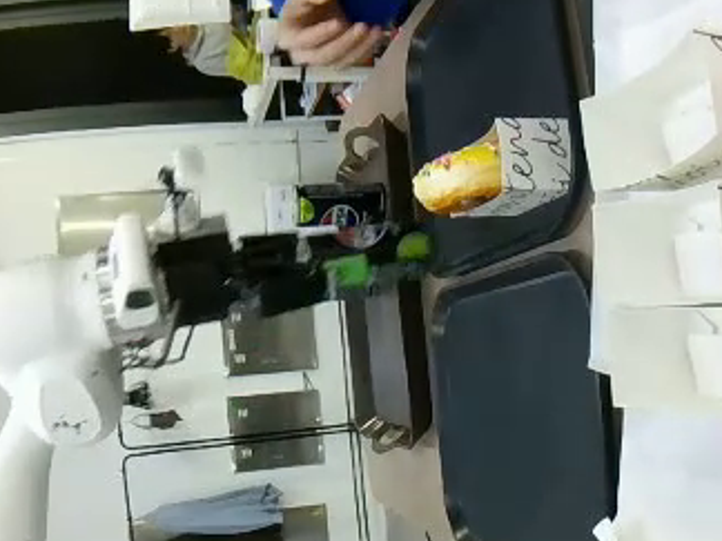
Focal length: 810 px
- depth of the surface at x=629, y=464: 43.2 cm
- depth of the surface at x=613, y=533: 42.1 cm
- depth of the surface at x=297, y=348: 451.6 cm
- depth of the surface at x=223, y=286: 66.7 cm
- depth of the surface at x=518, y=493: 65.3 cm
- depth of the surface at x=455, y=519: 80.1 cm
